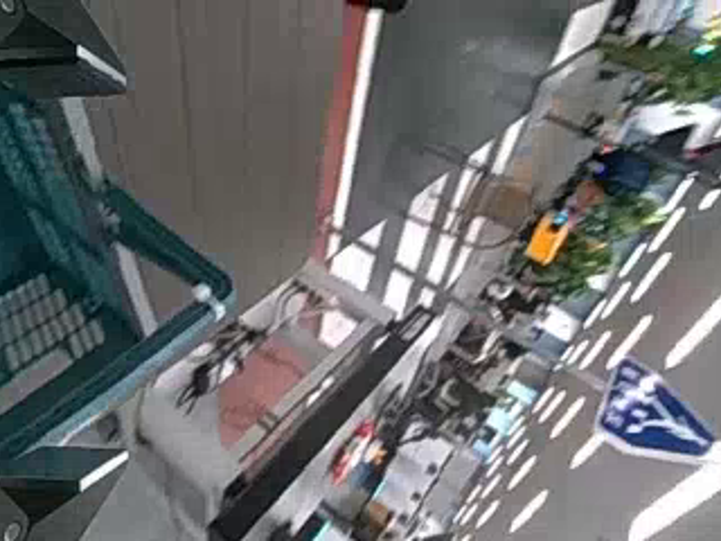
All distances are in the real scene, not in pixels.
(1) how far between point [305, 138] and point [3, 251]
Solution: Point [305, 138] and point [3, 251] sit about 41.2 cm from each other.
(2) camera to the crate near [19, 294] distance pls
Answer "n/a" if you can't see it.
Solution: The distance from the camera to the crate near [19, 294] is 42.4 cm.
